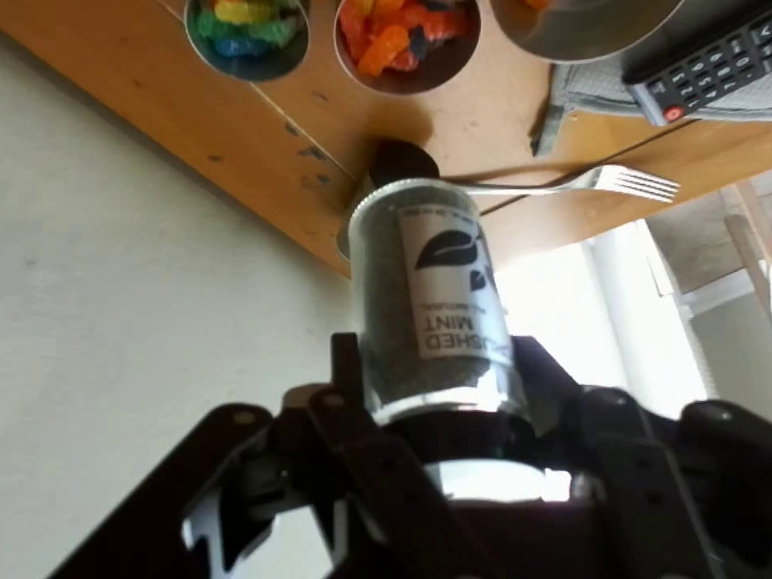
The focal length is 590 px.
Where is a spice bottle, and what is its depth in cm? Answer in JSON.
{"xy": [434, 281], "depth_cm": 14.8}
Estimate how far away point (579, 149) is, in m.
0.382
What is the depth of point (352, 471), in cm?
9.4
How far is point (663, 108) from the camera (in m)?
0.318
